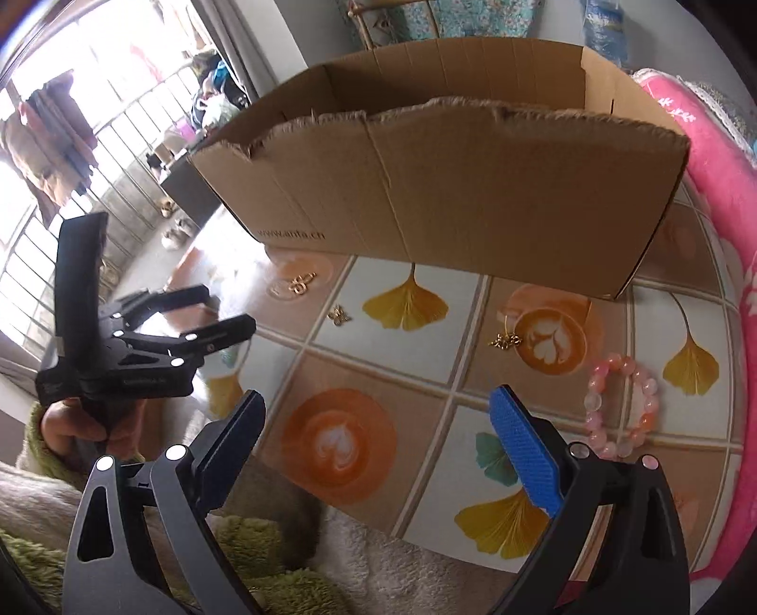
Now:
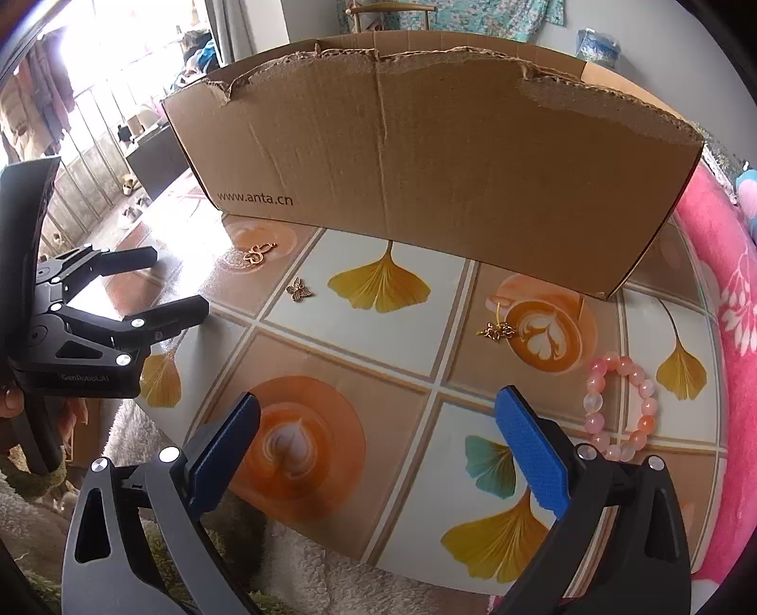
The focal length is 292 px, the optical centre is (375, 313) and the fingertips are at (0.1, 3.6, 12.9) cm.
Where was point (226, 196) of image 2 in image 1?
[265, 233]
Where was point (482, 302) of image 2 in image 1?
[493, 314]
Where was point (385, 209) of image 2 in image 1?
[403, 239]
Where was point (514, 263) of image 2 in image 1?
[522, 276]
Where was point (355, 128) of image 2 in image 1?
[362, 177]
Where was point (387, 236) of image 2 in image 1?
[410, 260]
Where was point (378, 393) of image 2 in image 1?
[405, 399]
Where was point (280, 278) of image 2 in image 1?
[323, 305]
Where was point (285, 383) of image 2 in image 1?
[331, 394]
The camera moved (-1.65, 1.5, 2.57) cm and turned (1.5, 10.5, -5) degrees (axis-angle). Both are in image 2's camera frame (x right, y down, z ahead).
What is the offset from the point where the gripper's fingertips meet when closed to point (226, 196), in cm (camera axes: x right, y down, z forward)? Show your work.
In image 1: (265, 233)
Lens distortion: too large to triangulate
Estimated depth ~ 18.6 cm
Right of the camera ~ -11.2 cm
Down from the camera ~ -8.8 cm
From the fingertips = (right, down, depth) - fingertips = (-11.2, -8.8, 18.6) - (0.1, 3.6, 12.9) = (-11.3, -12.4, 5.7) cm
Between the fingers? no
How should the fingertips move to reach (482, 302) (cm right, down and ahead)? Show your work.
In image 1: (493, 314)
Lens distortion: small
With the camera's turn undone = (493, 314) rotated by (-1.5, -10.5, 5) degrees = (434, 329)
Shift in x = 434 - 482 = -48 px
Pixels from centre = 434 - 375 = 59 px
Depth = (focal length * move right - pixels from centre * move ahead) / shift = (292 * (-1.65) - 59 * 2.57) / (-48) = (-481.8 - 151.63) / (-48) = -633.43 / (-48) = 13.2 cm
Right of the camera ~ 5.1 cm
Down from the camera ~ -0.5 cm
From the fingertips = (right, down, depth) - fingertips = (5.1, -0.5, 13.2) - (0.1, 3.6, 12.9) = (5.0, -4.1, 0.3) cm
Between the fingers? no
